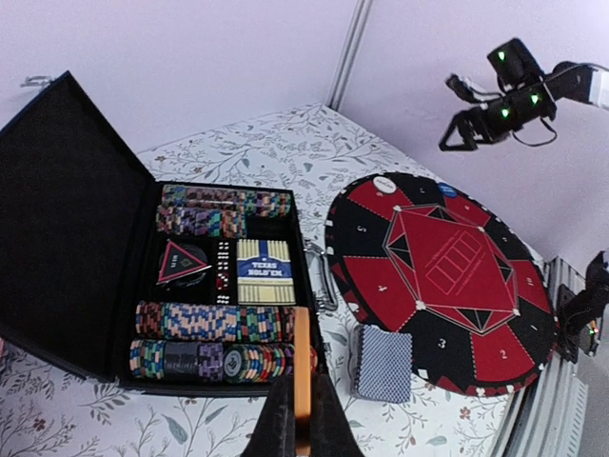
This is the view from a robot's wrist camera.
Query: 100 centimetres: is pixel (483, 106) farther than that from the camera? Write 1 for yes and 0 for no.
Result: 0
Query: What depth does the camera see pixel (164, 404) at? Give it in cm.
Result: 26.6 centimetres
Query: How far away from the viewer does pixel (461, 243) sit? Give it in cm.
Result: 55.2 centimetres
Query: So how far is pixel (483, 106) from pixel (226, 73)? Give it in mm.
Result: 470 millimetres
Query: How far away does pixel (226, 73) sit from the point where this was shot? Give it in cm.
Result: 56.5 centimetres
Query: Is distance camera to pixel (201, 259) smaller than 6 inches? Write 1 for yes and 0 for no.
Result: 0
